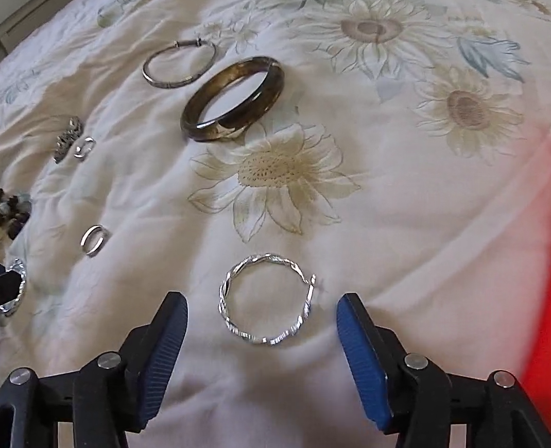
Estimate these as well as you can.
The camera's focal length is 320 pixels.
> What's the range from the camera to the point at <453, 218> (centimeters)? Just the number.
12.8
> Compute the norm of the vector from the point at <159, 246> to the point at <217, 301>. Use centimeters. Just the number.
4.2
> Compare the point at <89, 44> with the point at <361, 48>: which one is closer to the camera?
point at <361, 48>
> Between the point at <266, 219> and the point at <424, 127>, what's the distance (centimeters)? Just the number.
10.0
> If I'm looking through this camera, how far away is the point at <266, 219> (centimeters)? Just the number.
14.8
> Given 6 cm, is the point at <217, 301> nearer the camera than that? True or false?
False
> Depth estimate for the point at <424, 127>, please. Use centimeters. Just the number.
15.5
